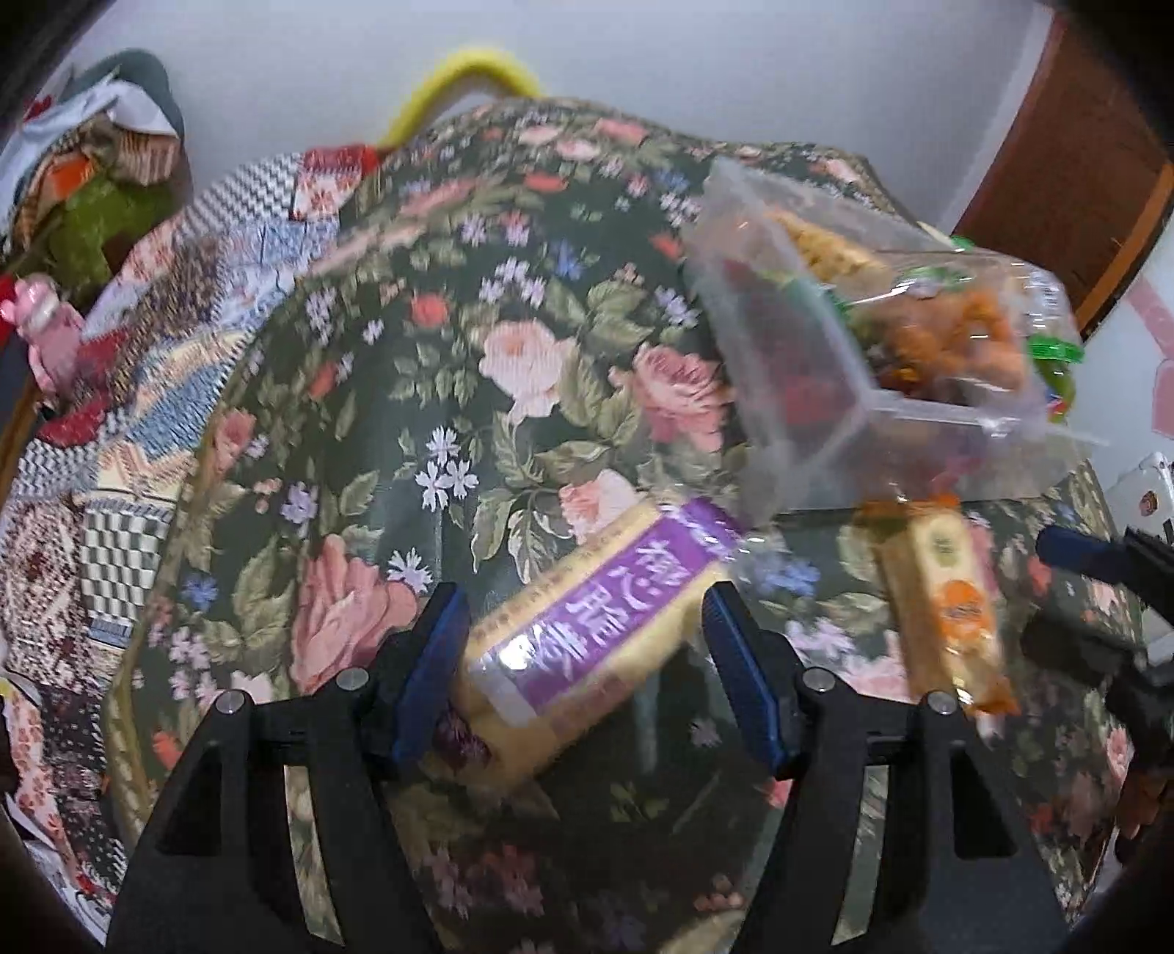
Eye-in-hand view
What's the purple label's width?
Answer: 0.8 in
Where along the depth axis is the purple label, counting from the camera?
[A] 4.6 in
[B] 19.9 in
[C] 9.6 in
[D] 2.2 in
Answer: [A] 4.6 in
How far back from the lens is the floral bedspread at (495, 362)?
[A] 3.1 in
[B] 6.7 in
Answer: [B] 6.7 in
